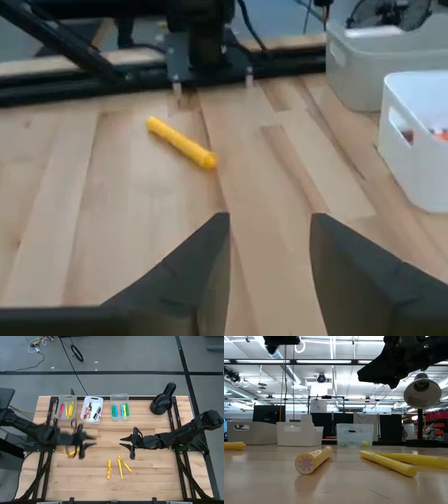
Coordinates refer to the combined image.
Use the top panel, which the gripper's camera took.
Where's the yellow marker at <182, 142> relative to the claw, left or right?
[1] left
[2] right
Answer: 1
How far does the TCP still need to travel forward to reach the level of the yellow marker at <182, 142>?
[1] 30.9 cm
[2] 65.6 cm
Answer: 1
